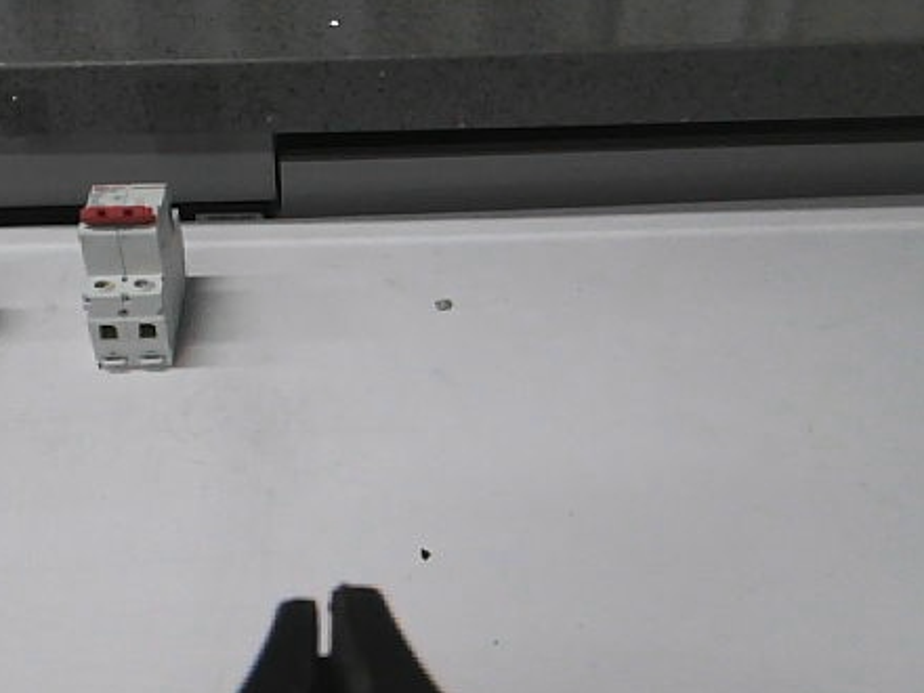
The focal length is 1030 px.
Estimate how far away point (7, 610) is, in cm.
37.4
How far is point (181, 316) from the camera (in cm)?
51.6
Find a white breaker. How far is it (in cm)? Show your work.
Location: (129, 227)
Opposite edges: (128, 186), (137, 366)
Apparent size = √((137 - 128)² + (366 - 186)²) = 180 px
Actual size ≈ 8.3 cm
Depth = focal length · actual size / apparent size = 1030 · 8.3 / 180 = 47.5 cm
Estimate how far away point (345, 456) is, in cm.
43.1
